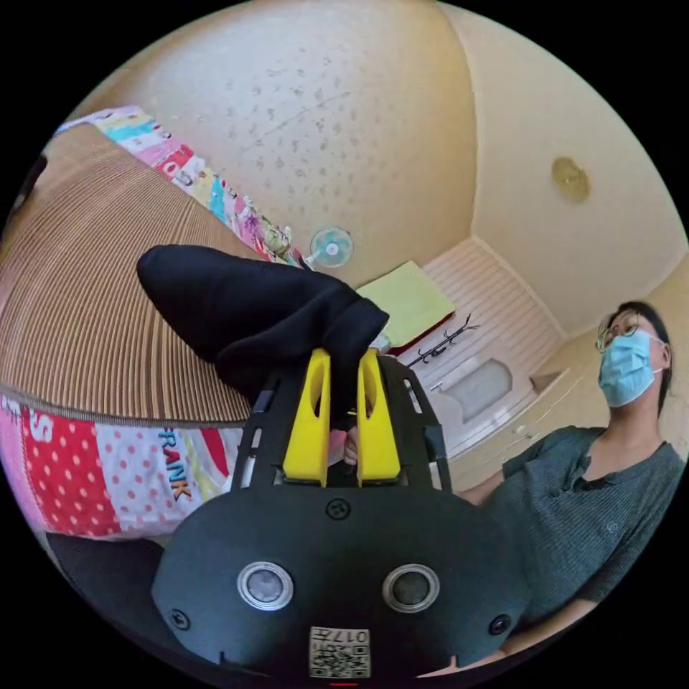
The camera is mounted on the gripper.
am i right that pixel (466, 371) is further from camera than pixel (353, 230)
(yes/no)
Yes
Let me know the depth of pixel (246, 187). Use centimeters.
About 96 cm from the camera.
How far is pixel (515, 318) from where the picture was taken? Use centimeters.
Its depth is about 205 cm.
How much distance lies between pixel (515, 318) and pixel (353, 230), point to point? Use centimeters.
Just about 224 cm.
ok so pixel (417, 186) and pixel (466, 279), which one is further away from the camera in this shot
Pixel (466, 279) lies farther out.
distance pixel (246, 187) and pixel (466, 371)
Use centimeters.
Roughly 273 cm in a straight line.
